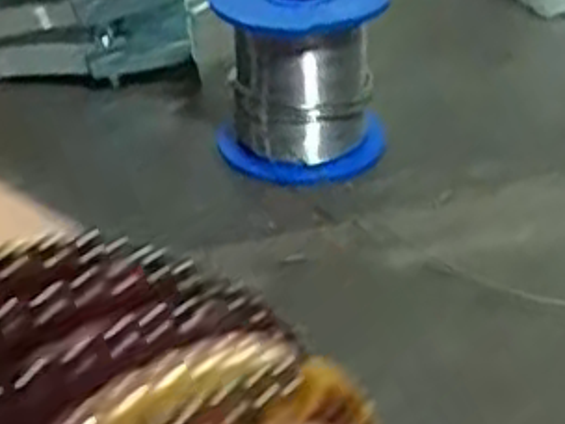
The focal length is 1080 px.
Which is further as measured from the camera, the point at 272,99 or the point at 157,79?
the point at 157,79

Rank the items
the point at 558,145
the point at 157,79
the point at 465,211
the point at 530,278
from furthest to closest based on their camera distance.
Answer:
the point at 157,79
the point at 558,145
the point at 465,211
the point at 530,278

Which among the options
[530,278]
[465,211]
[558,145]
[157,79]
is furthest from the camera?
[157,79]

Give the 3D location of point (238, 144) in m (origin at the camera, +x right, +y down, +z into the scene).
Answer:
(-0.017, -0.026, 0.422)

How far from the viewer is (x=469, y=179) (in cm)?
40.7

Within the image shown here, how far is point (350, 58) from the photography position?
1.314 feet

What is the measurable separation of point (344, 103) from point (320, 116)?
1.0 centimetres

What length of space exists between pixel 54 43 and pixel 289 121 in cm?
12.5

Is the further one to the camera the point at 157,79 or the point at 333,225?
the point at 157,79

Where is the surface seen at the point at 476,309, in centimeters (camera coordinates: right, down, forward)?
(6.2, 3.1, 34.1)

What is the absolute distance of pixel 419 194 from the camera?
1.301 feet

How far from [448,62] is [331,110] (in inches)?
4.17

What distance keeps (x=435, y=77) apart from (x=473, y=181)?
0.087 metres

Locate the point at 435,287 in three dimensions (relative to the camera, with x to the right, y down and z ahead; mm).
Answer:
(50, 24, 349)

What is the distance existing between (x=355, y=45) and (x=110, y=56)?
124mm

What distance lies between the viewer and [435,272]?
353 mm

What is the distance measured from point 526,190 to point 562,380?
0.103 metres

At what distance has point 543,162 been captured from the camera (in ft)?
1.370

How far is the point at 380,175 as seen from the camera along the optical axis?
41.1 centimetres

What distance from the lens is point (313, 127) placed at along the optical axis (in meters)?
0.411

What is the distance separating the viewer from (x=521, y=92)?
46.7 centimetres

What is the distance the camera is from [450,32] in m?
0.522

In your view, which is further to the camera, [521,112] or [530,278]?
[521,112]
